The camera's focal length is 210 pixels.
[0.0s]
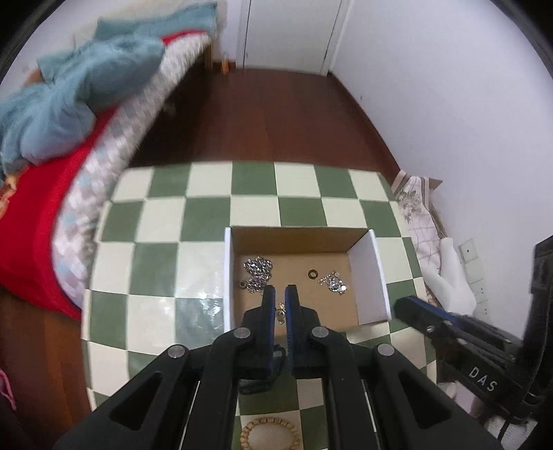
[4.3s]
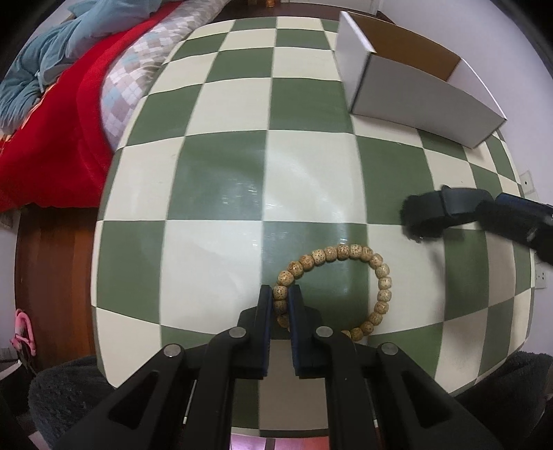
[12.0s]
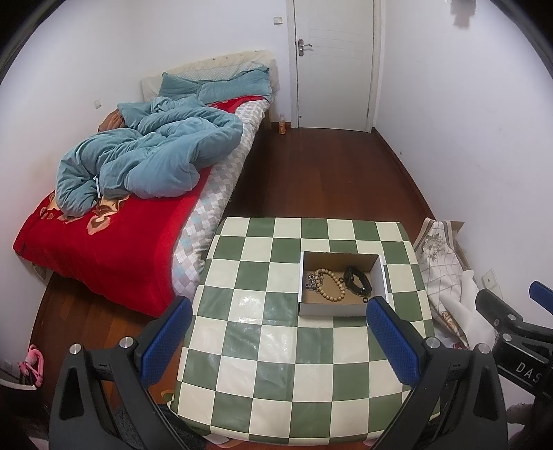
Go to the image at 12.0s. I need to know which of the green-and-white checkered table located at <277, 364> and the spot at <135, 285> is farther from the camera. spot at <135, 285>
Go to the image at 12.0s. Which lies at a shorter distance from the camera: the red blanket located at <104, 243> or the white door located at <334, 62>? red blanket
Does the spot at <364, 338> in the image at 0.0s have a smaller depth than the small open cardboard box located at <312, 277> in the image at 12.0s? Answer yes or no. Yes
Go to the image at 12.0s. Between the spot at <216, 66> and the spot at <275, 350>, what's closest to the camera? spot at <275, 350>
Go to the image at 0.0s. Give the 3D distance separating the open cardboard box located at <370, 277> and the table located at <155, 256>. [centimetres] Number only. 29.3
